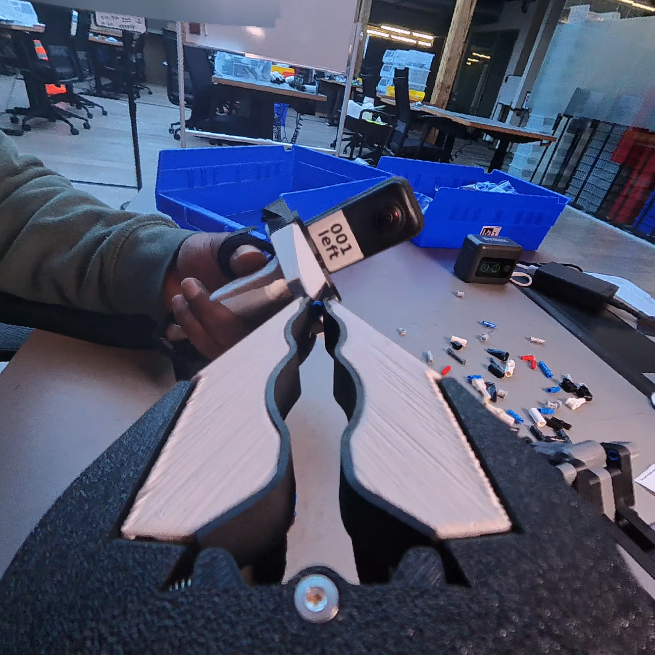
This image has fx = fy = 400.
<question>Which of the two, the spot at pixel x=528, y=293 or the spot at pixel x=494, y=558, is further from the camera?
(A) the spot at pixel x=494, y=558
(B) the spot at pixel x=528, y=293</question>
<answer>(B)</answer>
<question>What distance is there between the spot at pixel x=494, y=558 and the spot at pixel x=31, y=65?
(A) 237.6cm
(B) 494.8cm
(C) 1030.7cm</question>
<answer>(B)</answer>
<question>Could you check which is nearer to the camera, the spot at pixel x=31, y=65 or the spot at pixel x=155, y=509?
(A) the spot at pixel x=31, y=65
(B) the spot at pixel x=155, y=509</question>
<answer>(B)</answer>
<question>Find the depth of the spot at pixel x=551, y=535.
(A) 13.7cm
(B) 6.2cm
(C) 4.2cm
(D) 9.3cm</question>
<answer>(B)</answer>
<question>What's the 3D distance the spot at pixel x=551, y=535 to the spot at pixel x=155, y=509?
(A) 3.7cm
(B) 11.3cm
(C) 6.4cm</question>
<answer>(C)</answer>
